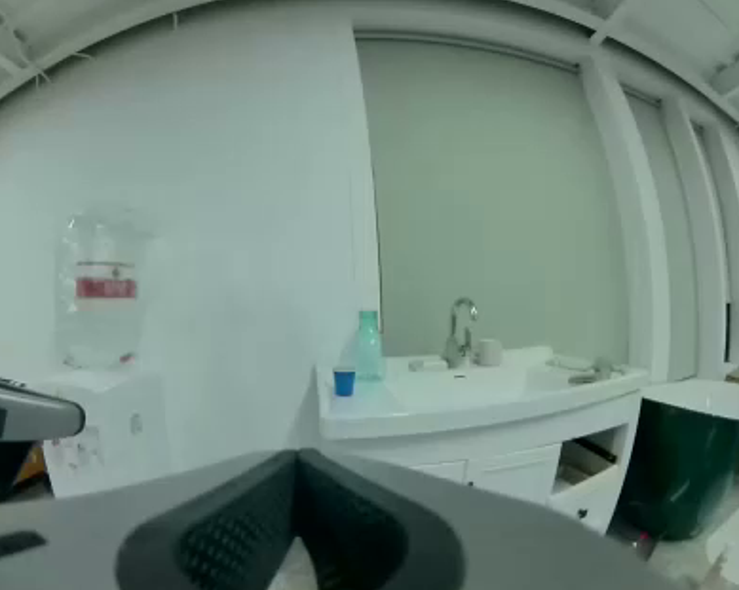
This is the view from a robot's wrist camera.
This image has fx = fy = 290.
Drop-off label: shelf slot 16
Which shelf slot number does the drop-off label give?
The label gives shelf slot 16.
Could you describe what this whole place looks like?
It is a bright room with white walls, where a white vanity with drawers and a sink stands in front of a large pale grey-green panel. Some small items rest on the counter, a water dispenser stands to the left, and a dark green tub is on the right. Dark gripper fingers show at the bottom of the view.
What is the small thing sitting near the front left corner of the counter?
It is a small blue cup.
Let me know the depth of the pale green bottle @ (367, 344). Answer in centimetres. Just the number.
95.3
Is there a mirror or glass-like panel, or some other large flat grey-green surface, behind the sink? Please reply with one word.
Yes
